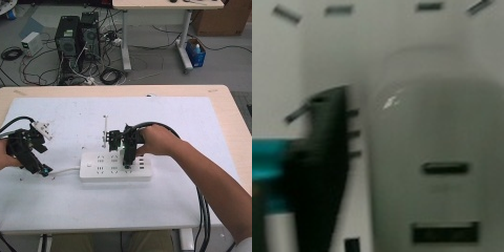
nearest to cam (the spot at 268,82|the white charger at pixel 442,190):
the white charger at pixel 442,190
the spot at 334,137 observed depth:
8.4 centimeters
camera-to-spot at 442,53 distance:
11.6 centimeters
